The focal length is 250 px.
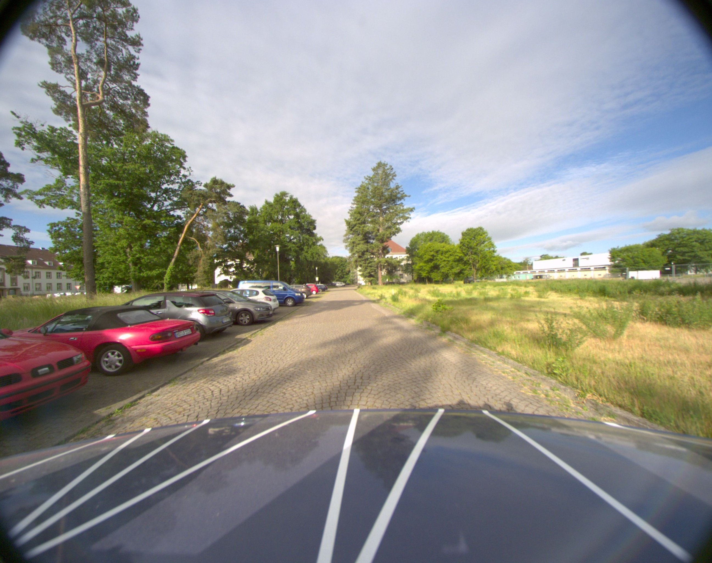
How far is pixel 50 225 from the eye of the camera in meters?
49.1

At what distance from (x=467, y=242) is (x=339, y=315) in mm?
41942

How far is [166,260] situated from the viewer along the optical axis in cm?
3981

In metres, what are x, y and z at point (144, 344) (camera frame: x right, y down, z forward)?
(-3.95, 1.12, 4.65)

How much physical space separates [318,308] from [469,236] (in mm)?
40995

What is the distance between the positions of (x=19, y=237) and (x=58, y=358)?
178ft

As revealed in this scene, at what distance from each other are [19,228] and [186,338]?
53116mm

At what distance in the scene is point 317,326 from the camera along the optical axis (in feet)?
32.0

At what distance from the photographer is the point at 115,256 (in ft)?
118

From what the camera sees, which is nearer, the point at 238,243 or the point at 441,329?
the point at 441,329

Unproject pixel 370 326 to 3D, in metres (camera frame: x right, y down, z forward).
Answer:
(0.51, 1.62, 9.53)

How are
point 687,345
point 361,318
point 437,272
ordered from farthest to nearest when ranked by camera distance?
point 437,272
point 361,318
point 687,345

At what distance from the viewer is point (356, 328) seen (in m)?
8.97

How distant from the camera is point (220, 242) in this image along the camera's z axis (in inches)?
1676

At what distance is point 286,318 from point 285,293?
5.37m

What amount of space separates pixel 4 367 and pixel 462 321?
350 inches

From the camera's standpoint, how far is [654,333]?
21.3ft

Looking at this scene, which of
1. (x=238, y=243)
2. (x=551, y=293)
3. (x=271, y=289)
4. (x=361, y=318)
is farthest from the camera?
(x=238, y=243)

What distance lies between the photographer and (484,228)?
162 ft

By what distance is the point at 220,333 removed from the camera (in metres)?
7.69

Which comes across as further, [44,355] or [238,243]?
[238,243]

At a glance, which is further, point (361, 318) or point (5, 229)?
point (5, 229)

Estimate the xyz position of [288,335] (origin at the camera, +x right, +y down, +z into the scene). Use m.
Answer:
(-2.31, 1.72, 8.39)
